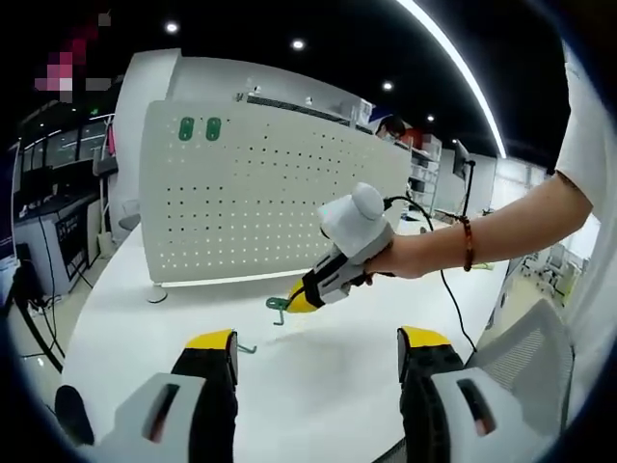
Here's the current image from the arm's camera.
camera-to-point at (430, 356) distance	7 cm
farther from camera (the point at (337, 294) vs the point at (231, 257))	The point at (231, 257)
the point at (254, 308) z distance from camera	35 cm
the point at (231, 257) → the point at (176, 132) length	27 cm
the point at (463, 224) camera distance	19 cm
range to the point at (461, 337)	30 cm
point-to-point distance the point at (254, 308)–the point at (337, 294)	19 cm
